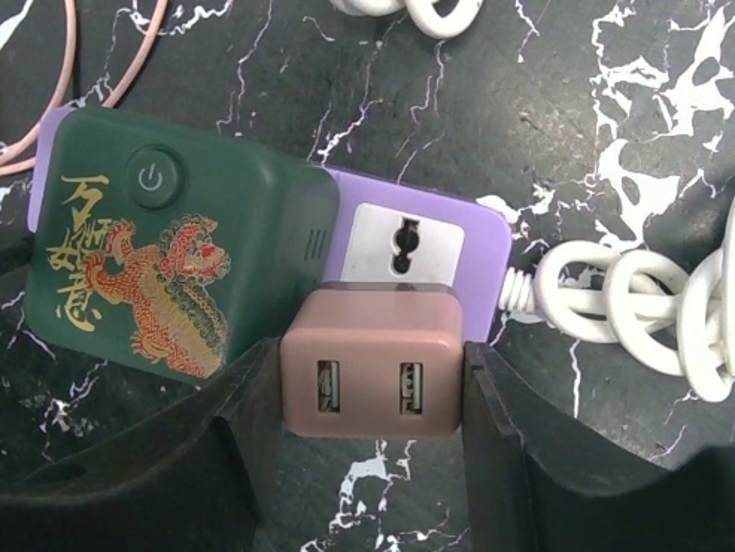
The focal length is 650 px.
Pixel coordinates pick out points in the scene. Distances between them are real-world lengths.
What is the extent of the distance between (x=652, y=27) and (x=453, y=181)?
0.08 meters

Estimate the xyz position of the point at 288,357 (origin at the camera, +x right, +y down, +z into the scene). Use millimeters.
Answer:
(-17, 17, 140)

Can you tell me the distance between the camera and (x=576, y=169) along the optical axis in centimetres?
20.9

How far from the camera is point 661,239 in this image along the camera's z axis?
0.21m

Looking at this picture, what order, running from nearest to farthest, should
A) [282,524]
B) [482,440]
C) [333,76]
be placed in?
[482,440]
[333,76]
[282,524]

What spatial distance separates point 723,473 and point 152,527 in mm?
57

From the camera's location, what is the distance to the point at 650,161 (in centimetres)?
20.4

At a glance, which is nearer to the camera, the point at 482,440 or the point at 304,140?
the point at 482,440

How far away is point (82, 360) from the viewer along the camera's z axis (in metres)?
0.26

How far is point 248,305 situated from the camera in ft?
0.48

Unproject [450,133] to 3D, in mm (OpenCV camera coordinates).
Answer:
(28, -48, 218)

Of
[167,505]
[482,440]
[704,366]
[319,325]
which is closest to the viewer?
[167,505]

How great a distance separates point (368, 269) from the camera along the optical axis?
199 millimetres

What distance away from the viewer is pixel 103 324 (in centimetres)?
14.9

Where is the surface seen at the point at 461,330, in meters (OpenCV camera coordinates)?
(0.022, 0.013, 0.148)

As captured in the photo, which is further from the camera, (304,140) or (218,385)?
(304,140)

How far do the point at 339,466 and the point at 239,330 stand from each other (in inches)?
4.45

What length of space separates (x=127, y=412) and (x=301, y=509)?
3.09 inches

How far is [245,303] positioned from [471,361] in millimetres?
52

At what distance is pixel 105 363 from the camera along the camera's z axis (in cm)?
25.8

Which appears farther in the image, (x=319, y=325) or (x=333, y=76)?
(x=333, y=76)

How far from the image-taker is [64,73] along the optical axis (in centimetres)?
24.4

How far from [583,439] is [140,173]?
4.21 inches
